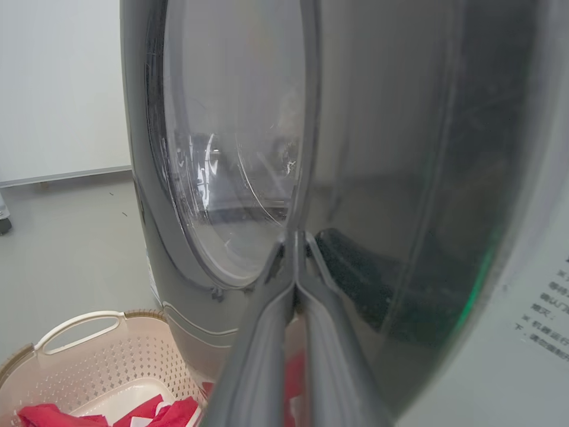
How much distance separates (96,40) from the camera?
0.860m

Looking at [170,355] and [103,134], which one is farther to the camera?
[103,134]

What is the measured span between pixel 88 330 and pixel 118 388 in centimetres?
11.7

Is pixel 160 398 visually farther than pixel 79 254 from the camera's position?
No

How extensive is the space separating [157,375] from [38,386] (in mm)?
152

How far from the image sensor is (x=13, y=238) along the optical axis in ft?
2.409

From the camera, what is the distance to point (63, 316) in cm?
54.9

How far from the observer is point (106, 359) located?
0.398m

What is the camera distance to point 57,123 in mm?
858

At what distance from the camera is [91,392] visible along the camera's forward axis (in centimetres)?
38.7

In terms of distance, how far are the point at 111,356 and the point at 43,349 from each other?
0.089m

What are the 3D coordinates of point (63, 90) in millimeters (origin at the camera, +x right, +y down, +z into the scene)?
(-640, -356, 846)

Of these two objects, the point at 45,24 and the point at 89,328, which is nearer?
the point at 89,328

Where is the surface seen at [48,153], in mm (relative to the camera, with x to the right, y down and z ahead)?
(-708, -179, 866)

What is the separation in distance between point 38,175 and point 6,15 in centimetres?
41.3

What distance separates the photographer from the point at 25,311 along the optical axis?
539 mm

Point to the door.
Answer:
(379, 178)

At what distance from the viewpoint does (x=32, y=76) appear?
787 mm
